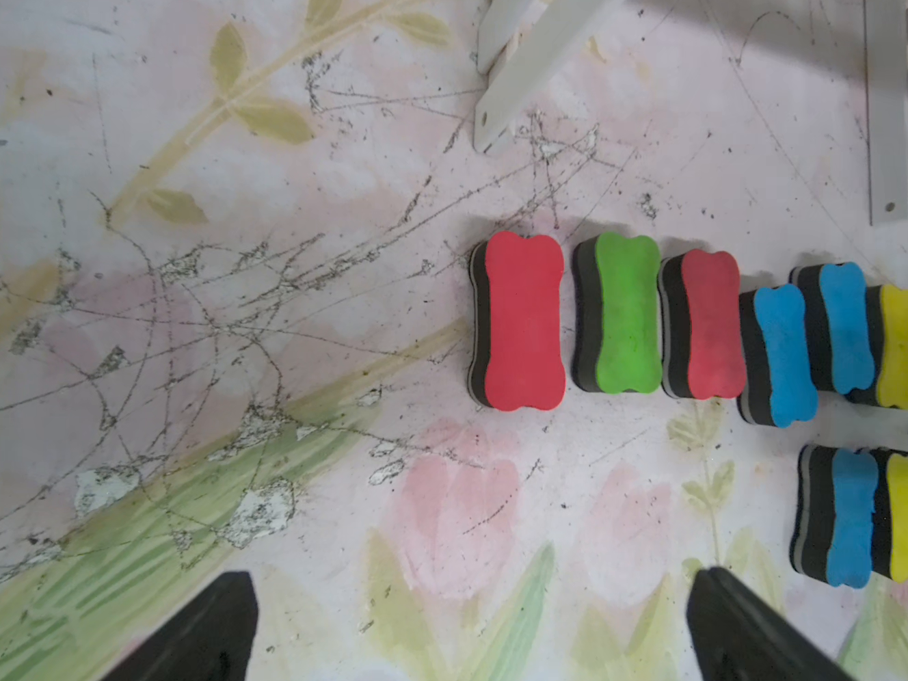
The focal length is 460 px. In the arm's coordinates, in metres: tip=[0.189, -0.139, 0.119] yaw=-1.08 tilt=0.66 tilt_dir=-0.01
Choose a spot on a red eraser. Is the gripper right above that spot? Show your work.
Red eraser: pixel (515, 376)
Spot straight below the gripper: (386, 490)
Gap right in the picture ≈ 0.050 m
Gap up in the picture ≈ 0.044 m
Picture right, in the arm's axes = (cos(yaw), sin(yaw)) = (cos(-1.08), sin(-1.08)) = (0.471, -0.882)
Picture up, in the arm's axes = (-sin(yaw), cos(yaw)) = (0.882, 0.471)
Move = gap right × picture right + gap up × picture up = 0.050 × (0.471, -0.882) + 0.044 × (0.882, 0.471) = (0.062, -0.023) m
New position = tip + move = (0.189, -0.139) + (0.062, -0.023) = (0.251, -0.162) m
Length of the move = √(0.062² + (-0.023)²) = 0.066 m
Lined up (within 0.02 m)? 0.066 ≥ 0.02, so no
